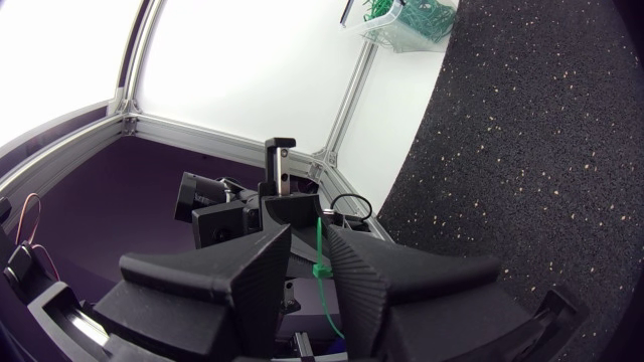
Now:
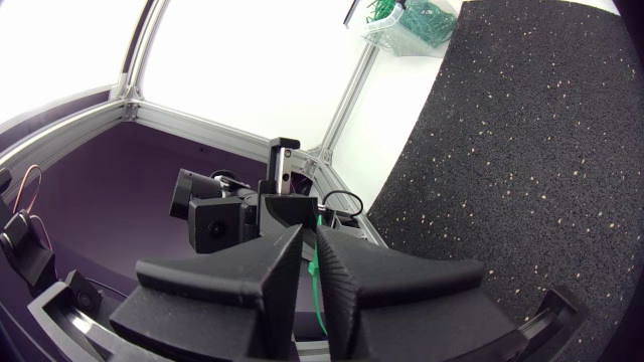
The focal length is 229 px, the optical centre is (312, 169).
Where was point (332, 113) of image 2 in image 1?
[334, 114]
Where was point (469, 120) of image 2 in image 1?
[476, 116]
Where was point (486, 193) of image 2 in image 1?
[498, 191]
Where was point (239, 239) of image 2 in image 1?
hidden
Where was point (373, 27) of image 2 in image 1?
[372, 25]
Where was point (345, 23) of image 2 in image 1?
[342, 22]
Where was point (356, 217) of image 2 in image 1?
[366, 221]
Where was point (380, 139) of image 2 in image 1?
[386, 139]
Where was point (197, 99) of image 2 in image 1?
[196, 108]
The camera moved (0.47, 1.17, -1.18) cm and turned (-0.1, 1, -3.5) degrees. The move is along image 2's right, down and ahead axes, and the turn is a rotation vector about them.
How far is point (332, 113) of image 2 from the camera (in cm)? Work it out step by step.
Match in image 1: (334, 114)
Lens distortion: small
With the camera's turn undone = (334, 114) rotated by (0.1, -1, 3.5) degrees = (333, 115)
Shift in y = 115 − 113 = 2 px, too small to triangulate
Estimated depth ≈ 80.8 cm
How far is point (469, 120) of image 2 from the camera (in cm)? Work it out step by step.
Match in image 1: (476, 116)
Lens distortion: too large to triangulate
Estimated depth ≈ 32.1 cm
